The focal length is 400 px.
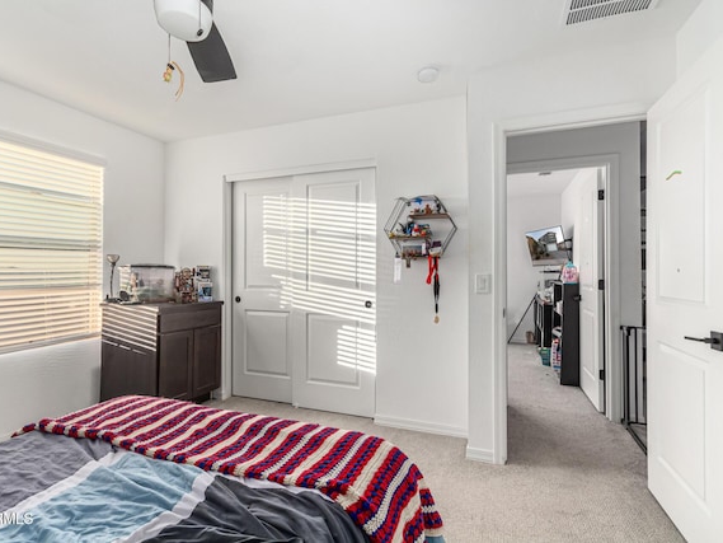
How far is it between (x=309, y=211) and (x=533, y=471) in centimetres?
246

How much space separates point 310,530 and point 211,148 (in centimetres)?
355

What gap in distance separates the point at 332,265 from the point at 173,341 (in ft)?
4.57

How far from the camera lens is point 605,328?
11.0 ft

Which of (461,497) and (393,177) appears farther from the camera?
(393,177)

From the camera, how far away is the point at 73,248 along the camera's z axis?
3.08m

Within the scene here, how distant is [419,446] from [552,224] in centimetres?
525

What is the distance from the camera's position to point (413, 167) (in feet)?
10.0

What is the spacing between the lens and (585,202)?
4.06m

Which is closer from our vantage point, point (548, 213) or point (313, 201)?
point (313, 201)

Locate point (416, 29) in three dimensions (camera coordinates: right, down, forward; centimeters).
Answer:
(29, -127, 214)

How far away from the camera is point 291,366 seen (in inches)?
140

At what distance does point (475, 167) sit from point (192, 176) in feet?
8.73

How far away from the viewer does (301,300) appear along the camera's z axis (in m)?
3.50

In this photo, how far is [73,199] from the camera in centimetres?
308

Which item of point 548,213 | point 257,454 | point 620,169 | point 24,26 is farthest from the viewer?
point 548,213

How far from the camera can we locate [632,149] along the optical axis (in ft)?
10.7

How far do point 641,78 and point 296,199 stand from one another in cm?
247

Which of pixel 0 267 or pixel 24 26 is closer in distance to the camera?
pixel 24 26

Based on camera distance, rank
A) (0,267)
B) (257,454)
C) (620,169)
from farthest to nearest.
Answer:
(620,169) → (0,267) → (257,454)

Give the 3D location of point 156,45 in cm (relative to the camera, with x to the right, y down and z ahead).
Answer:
(-114, -126, 222)

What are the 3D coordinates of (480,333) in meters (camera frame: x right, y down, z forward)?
(0.75, 0.39, 2.57)

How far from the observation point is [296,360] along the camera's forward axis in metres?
3.50
